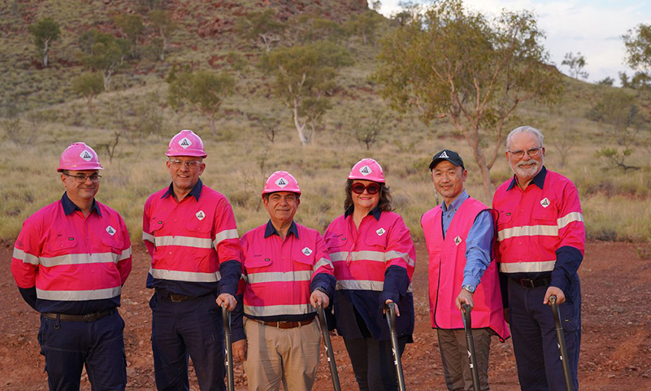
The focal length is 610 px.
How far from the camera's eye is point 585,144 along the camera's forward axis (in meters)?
34.9

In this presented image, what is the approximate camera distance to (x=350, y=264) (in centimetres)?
468

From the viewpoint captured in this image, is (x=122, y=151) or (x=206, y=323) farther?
(x=122, y=151)

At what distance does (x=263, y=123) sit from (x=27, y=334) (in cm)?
3150

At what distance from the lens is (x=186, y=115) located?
44.7 metres

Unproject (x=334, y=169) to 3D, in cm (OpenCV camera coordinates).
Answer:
(33, -97, 2300)

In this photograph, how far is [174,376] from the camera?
4855mm

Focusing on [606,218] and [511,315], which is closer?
[511,315]

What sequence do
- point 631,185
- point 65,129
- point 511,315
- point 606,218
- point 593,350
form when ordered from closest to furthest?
point 511,315 → point 593,350 → point 606,218 → point 631,185 → point 65,129

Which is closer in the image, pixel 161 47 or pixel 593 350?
pixel 593 350

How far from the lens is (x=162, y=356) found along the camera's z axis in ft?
15.8

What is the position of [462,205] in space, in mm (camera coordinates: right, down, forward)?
(1003, 70, 4461)

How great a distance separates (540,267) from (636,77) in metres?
22.6

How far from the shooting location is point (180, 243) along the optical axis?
4805mm

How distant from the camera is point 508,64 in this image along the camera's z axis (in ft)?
50.7

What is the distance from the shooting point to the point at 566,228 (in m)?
4.32

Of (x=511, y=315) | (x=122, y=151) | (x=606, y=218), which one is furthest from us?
(x=122, y=151)

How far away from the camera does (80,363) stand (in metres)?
4.66

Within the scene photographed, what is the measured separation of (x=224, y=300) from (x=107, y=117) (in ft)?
132

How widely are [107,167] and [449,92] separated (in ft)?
38.5

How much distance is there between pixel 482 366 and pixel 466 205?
1.14m

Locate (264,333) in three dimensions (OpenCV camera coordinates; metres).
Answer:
(-0.44, 1.00, 4.45)

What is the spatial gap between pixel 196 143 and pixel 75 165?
92cm
